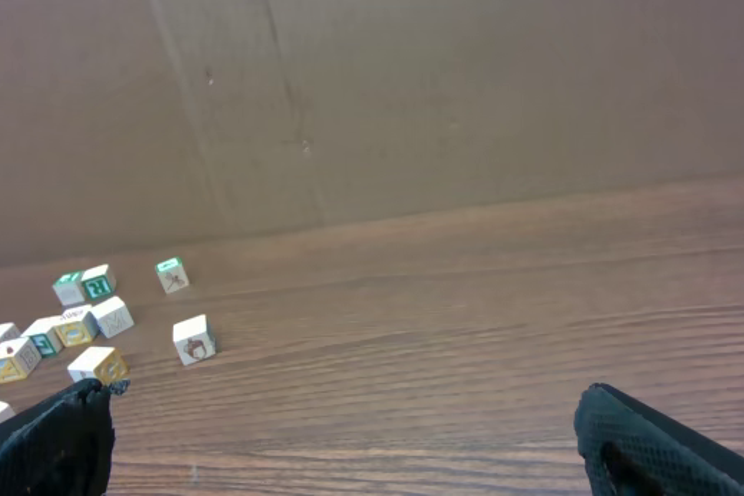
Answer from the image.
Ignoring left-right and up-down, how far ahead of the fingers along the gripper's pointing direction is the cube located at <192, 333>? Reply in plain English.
To be level with the cube located at <192, 333>, the gripper must still advance 0.272 m.
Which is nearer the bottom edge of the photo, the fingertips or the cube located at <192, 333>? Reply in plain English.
The fingertips are nearer the bottom of the photo than the cube located at <192, 333>.
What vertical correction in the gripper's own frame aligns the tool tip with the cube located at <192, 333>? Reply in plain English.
The up/down move of the end effector in its own frame that lines it up with the cube located at <192, 333> is 0.182 m down.
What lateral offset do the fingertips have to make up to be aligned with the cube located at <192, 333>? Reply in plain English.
Laterally, the cube located at <192, 333> lies away from the gripper tips by 0.149 m to the left.
